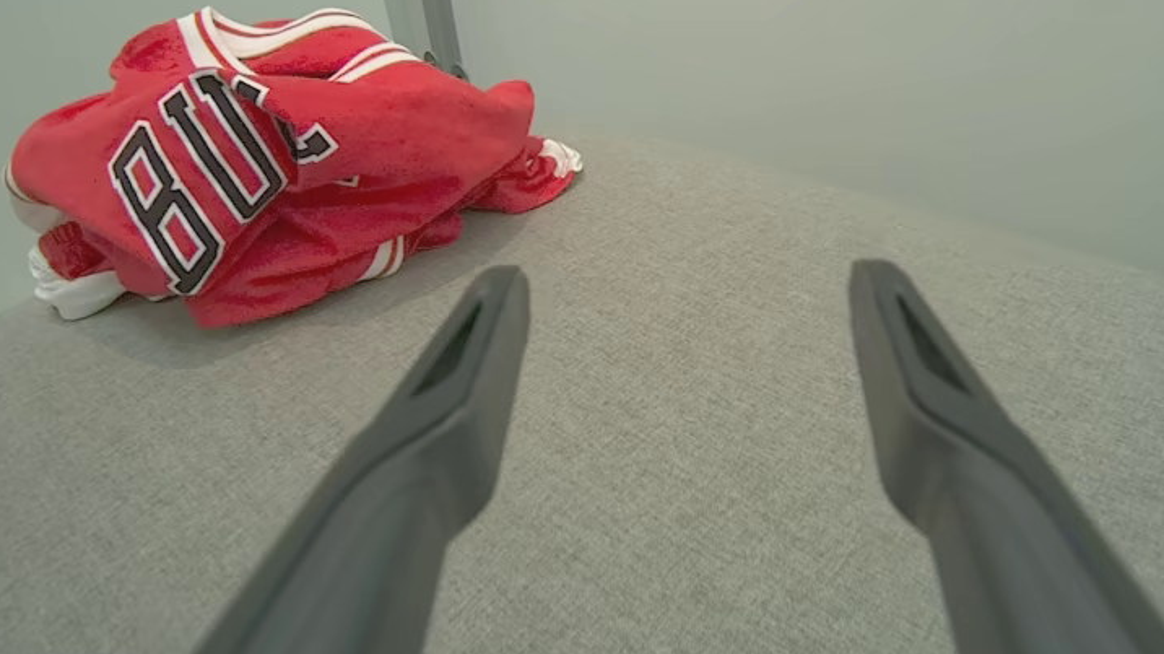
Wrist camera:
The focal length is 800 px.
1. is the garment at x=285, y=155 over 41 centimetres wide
no
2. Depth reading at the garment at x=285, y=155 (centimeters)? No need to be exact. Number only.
33
